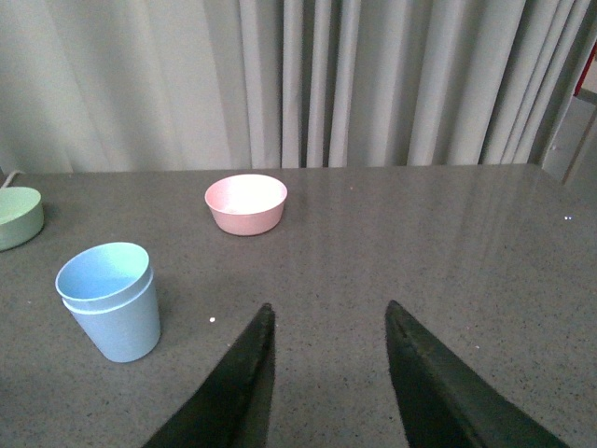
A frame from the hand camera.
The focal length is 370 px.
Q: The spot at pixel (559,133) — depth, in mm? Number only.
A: 681
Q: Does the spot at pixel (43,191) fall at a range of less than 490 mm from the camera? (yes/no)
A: No.
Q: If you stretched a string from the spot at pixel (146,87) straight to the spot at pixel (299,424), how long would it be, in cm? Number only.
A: 59
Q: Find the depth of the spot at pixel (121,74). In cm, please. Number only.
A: 63
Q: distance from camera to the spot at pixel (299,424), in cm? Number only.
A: 30
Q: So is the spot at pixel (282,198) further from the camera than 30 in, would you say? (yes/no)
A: No.
